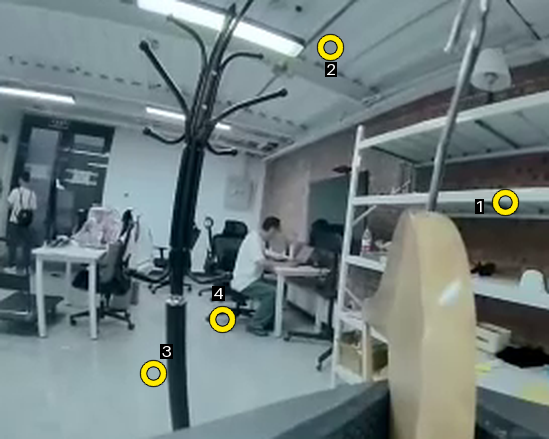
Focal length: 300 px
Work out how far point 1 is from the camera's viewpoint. 3.5 ft
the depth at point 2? 8.8 ft
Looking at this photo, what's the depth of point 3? 7.6 ft
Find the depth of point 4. 12.4 ft
